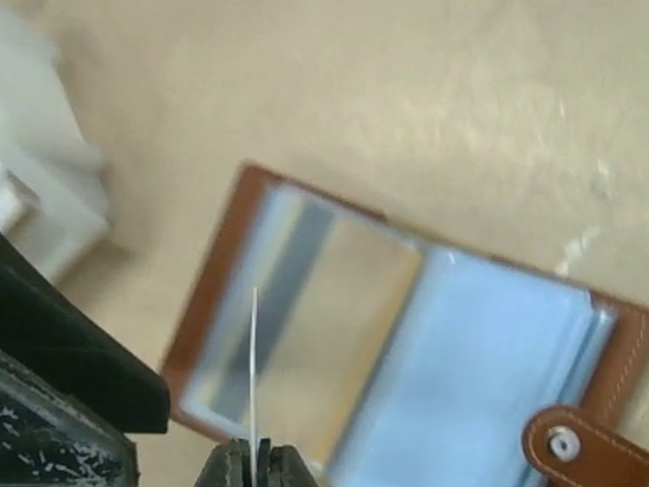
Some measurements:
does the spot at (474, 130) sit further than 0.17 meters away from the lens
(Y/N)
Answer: Y
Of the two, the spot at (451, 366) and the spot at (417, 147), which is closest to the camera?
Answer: spot at (451, 366)
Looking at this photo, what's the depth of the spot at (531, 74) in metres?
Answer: 0.271
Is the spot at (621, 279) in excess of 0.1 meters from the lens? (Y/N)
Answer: Y
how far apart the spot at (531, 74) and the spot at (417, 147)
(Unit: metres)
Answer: 0.048
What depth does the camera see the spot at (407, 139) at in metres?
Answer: 0.292
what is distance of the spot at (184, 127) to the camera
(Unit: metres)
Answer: 0.362
